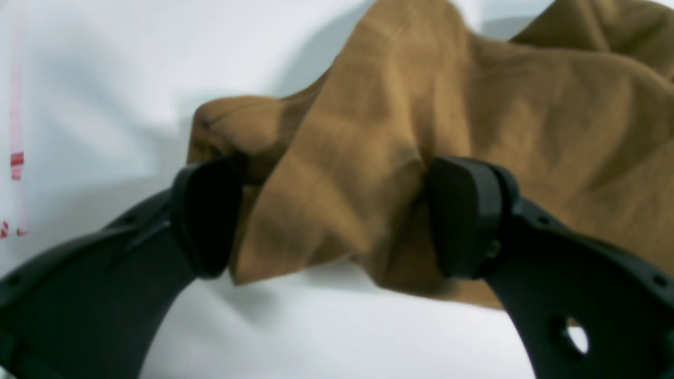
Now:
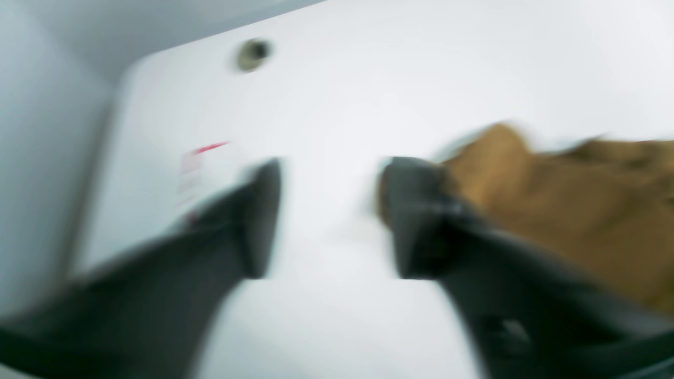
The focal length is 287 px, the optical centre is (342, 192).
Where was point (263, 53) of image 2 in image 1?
out of view
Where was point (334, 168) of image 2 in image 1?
[229, 39]
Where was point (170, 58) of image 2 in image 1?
out of view
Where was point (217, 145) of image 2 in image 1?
out of view
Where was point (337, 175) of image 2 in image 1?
[236, 55]
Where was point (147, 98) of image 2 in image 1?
out of view
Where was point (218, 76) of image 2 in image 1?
out of view
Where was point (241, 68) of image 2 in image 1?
out of view
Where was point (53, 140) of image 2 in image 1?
out of view
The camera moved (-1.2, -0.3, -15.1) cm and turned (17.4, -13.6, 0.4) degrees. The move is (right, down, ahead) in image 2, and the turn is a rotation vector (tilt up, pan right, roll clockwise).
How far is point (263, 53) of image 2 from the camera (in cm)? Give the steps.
In image 1: out of view, so can't triangulate
Depth by eye ≈ 44.3 cm
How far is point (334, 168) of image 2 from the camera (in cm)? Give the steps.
In image 1: (229, 39)
Lens distortion: small
With the camera's turn undone = (229, 39) rotated by (-17.4, 13.6, -0.4) degrees = (309, 144)
Parallax in x = 309 - 334 = -25 px
Pixels from centre = 309 - 342 = -33 px
Depth = (focal length × move right - pixels from centre × move ahead) / parallax = (287 × (-1.2) - (-33) × (-15.1)) / (-25) = (-344.4 - 498.3) / (-25) = -842.7 / (-25) = 33.7 cm
